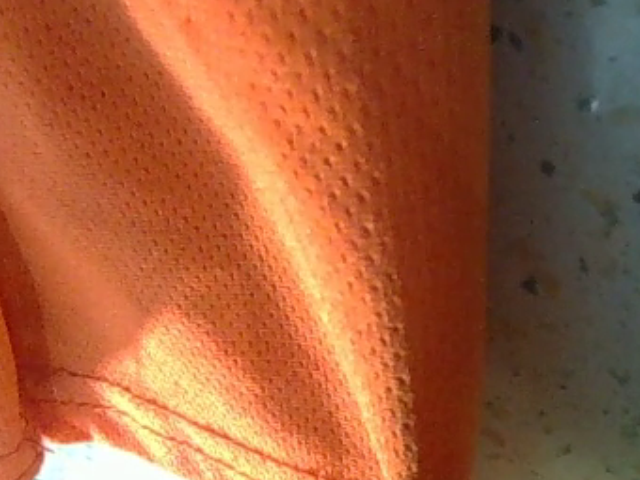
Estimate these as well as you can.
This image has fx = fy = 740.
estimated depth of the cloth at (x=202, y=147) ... 8.4 cm
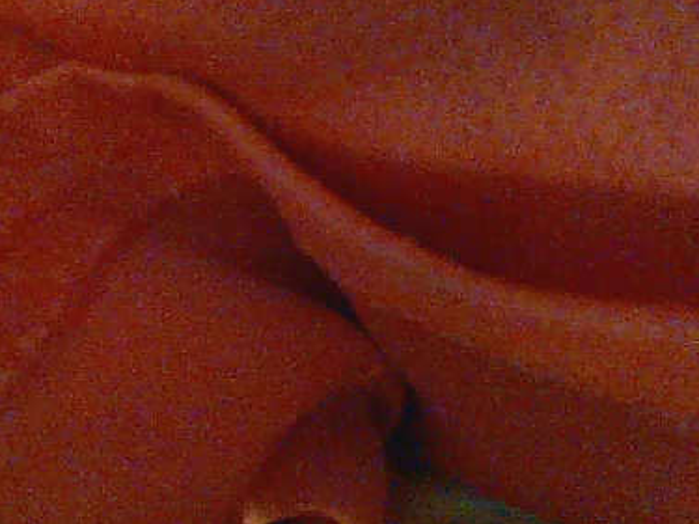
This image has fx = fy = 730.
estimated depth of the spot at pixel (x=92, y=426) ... 6.7 cm
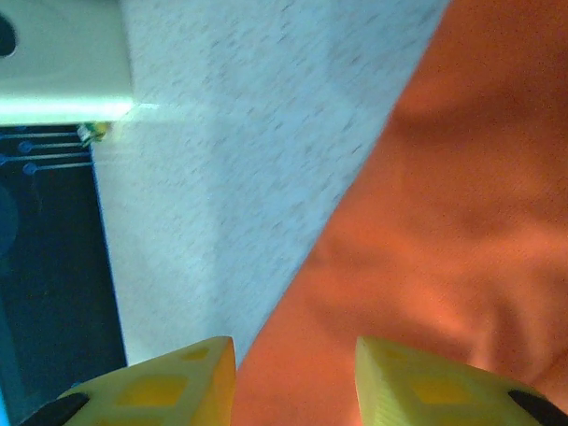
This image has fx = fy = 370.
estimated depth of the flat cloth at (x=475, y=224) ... 12.9 cm
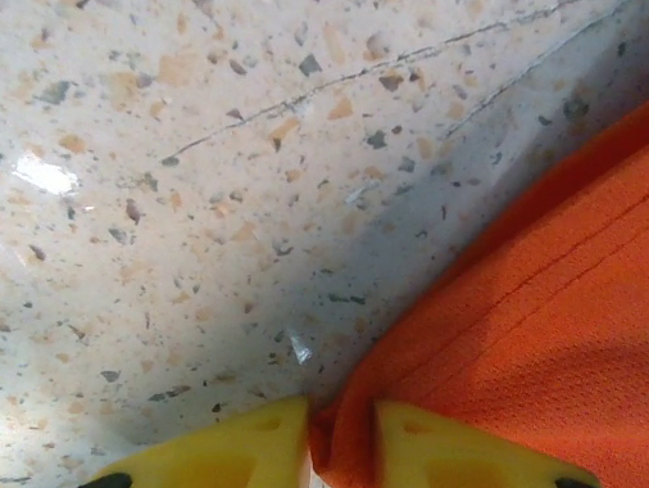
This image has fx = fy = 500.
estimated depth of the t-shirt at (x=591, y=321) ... 8.9 cm
